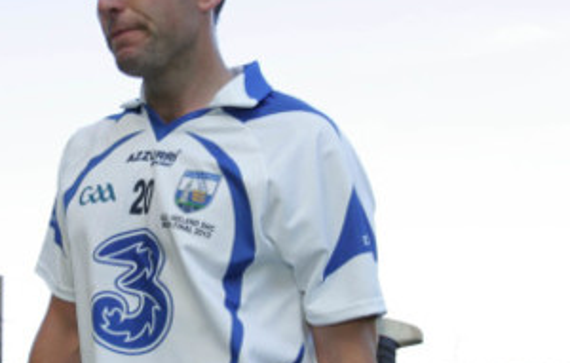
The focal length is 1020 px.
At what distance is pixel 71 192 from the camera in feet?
6.52

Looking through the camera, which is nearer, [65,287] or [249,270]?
[249,270]

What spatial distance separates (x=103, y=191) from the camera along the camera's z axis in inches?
74.6

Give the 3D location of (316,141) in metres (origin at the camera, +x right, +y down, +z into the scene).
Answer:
(0.05, -0.07, 1.75)

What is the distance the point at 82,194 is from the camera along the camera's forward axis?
194 cm

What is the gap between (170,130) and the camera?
191 cm

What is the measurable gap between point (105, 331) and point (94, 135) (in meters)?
0.46

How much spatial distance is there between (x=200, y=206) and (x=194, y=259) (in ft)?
0.31

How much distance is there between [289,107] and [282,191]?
19cm

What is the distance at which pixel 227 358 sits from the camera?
167cm

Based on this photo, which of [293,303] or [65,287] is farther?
[65,287]

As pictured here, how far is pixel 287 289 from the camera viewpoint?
176 centimetres

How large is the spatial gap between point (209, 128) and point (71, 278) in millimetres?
469

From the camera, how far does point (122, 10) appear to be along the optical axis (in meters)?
1.91

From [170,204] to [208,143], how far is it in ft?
0.45

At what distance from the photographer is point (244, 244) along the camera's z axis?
1.72m

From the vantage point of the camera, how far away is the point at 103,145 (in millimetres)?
2013

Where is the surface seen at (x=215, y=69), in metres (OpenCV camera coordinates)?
(-0.14, -0.22, 2.00)

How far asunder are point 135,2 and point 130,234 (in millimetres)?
433

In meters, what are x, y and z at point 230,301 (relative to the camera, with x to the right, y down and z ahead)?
(-0.09, 0.20, 1.70)
